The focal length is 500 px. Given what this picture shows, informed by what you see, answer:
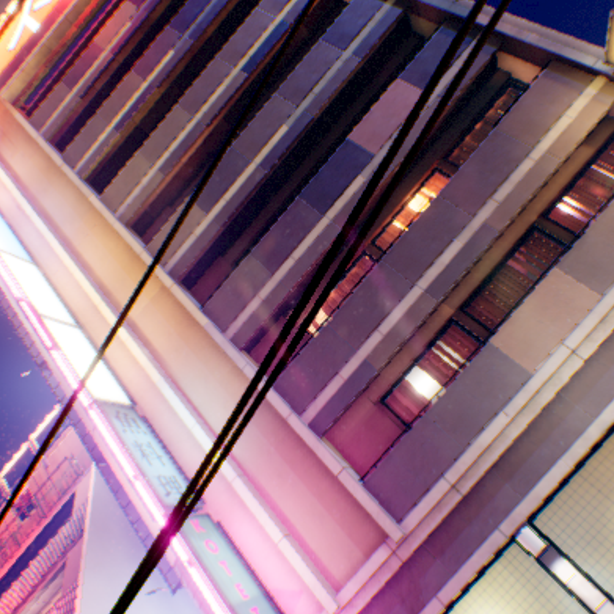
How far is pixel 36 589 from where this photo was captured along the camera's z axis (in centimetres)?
1751

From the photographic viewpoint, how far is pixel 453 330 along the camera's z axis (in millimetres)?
12297

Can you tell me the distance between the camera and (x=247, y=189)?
562 inches

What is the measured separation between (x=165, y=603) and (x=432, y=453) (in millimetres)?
11829

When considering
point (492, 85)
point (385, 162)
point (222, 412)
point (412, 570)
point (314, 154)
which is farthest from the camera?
point (314, 154)

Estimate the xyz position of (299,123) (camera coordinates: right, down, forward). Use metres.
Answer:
(-0.20, -5.14, 14.20)

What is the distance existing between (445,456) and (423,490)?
816 mm

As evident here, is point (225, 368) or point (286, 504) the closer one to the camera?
point (286, 504)

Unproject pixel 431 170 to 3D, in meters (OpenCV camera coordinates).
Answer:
(3.40, -3.72, 13.67)

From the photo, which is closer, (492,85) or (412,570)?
(412,570)

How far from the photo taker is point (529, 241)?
12129 millimetres

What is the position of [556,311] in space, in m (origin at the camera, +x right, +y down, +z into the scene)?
(4.99, 0.09, 9.86)

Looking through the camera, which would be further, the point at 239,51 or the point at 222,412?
the point at 239,51

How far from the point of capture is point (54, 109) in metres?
19.6

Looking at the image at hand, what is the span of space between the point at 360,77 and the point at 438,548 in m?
12.8

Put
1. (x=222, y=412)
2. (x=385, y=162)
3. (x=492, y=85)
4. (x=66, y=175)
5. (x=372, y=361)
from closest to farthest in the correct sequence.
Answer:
(x=385, y=162) < (x=372, y=361) < (x=222, y=412) < (x=492, y=85) < (x=66, y=175)

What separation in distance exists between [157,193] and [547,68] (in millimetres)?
11686

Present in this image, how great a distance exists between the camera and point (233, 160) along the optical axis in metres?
14.8

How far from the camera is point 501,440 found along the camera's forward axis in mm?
9654

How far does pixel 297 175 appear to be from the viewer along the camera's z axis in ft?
50.6

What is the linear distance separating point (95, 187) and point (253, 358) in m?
9.63

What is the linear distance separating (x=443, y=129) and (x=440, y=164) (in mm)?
992

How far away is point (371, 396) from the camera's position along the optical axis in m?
12.3
